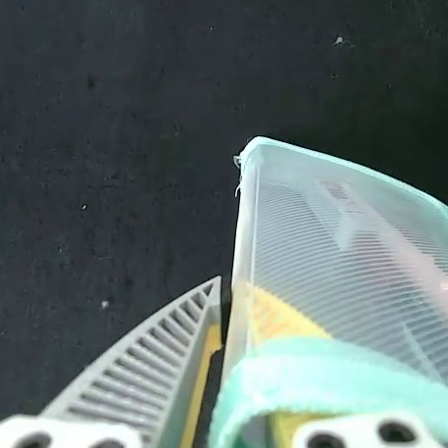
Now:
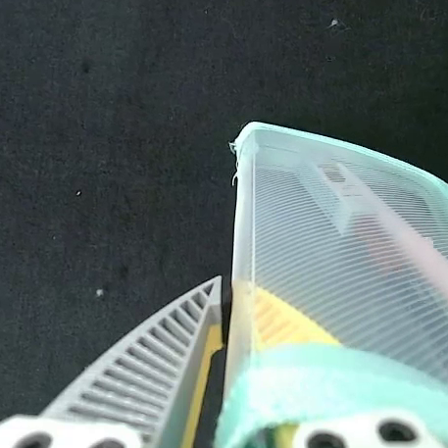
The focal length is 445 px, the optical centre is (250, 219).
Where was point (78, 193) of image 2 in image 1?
[84, 207]
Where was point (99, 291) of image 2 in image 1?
[104, 303]
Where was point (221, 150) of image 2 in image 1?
[225, 165]
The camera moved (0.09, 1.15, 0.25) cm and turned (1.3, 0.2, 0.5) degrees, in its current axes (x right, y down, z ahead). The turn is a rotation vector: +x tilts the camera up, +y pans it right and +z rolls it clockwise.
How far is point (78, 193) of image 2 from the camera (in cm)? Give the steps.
Same point in image 1: (84, 207)
Lens distortion: small
Without the rotation = (84, 207) rotated by (-1.3, -0.2, -0.5) degrees = (82, 219)
Parallax in y = 219 − 193 = 26 px
Pixels from centre = 219 − 219 = 0 px
Depth = (focal length × move down − pixels from centre × move ahead) / parallax = (445 × 1.15 − 0 × 0.25) / 26 = (511.75 − 0) / 26 = 511.75 / 26 = 19.7 cm
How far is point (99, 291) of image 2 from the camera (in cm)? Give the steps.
Same point in image 1: (104, 303)
Lens distortion: small
Without the rotation = (104, 303) rotated by (-1.3, -0.2, -0.5) degrees = (102, 315)
Parallax in y = 315 − 291 = 24 px
Pixels from centre = 315 − 219 = 96 px
Depth = (focal length × move down − pixels from centre × move ahead) / parallax = (445 × 1.15 − 96 × 0.25) / 24 = (511.75 − 24) / 24 = 487.75 / 24 = 20.3 cm
